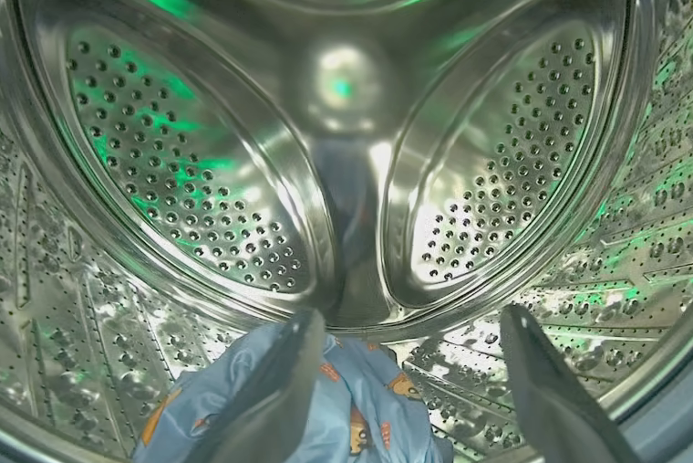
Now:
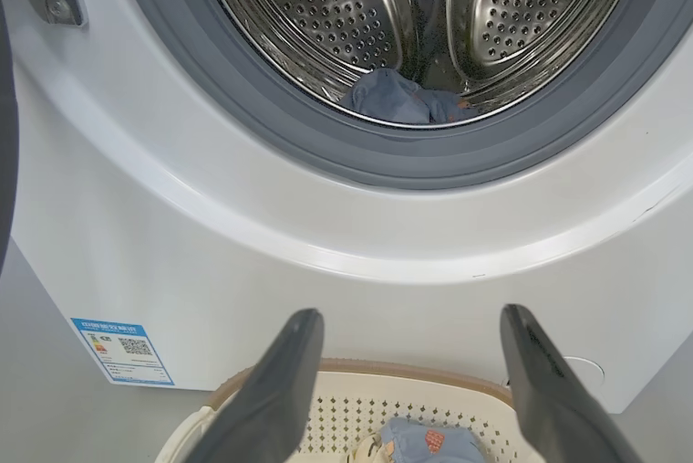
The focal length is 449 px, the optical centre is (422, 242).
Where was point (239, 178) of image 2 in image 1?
out of view
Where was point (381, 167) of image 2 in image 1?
out of view
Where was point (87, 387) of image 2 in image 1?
out of view
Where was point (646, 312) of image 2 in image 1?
out of view
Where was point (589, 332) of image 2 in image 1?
out of view
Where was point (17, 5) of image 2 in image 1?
out of view
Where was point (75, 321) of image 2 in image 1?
out of view
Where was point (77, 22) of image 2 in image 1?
out of view
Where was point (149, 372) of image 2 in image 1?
out of view
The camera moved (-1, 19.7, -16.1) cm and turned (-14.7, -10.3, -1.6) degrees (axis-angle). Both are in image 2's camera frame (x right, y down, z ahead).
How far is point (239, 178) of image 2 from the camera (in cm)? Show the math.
Match in image 1: out of view, so can't triangulate
Depth by eye ≈ 32.2 cm
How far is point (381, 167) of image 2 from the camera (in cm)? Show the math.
Match in image 1: out of view, so can't triangulate
Depth by eye ≈ 31.8 cm
